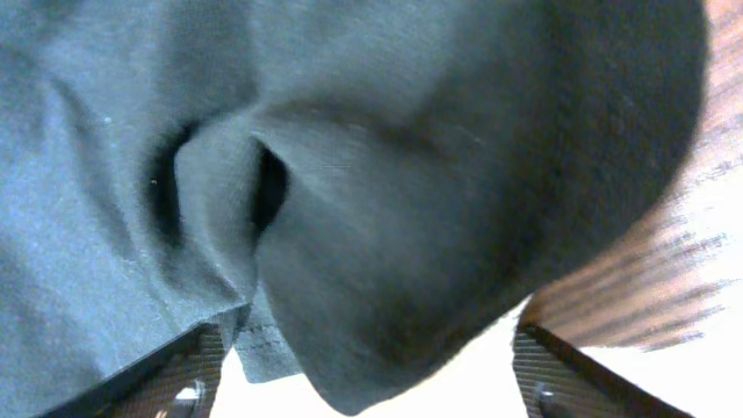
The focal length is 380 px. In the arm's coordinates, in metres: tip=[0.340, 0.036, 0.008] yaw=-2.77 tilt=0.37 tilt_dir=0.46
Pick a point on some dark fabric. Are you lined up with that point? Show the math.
Dark fabric: at (386, 156)
Going straight down, the gripper lands at: (367, 345)
Gap right in the image ~ 0.001 m
Gap up in the image ~ 0.048 m
Image right, in the arm's axes = (cos(yaw), sin(yaw)) = (cos(-2.77), sin(-2.77)) = (-0.932, -0.363)
Image up, in the arm's axes = (-sin(yaw), cos(yaw)) = (0.363, -0.932)
Move = gap right * image right + gap up * image up = 0.001 * (-0.932, -0.363) + 0.048 * (0.363, -0.932) = (0.016, -0.045) m
New position = tip + move = (0.340, 0.036) + (0.016, -0.045) = (0.356, -0.009) m
Distance to move = sqrt(0.016**2 + (-0.045)**2) = 0.048 m
Lined up (within 0.02 m)? 0.048 >= 0.02, so no
